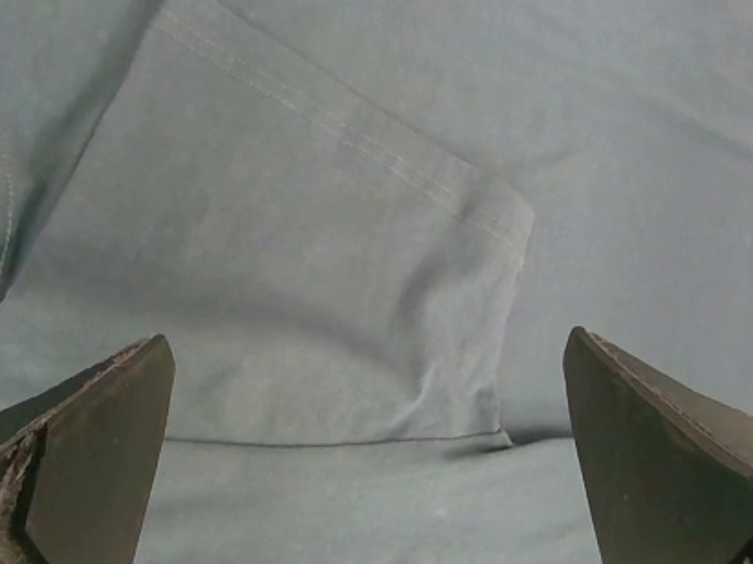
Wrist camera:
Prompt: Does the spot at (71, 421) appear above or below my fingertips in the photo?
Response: In the photo, the spot at (71, 421) is below the fingertips.

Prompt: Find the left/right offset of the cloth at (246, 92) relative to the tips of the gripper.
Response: For the cloth at (246, 92): 4.8 centimeters left.

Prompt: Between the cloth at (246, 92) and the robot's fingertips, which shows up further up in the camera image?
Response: The cloth at (246, 92) is further up in the camera image.

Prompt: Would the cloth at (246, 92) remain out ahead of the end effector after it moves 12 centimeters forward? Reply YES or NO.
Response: YES

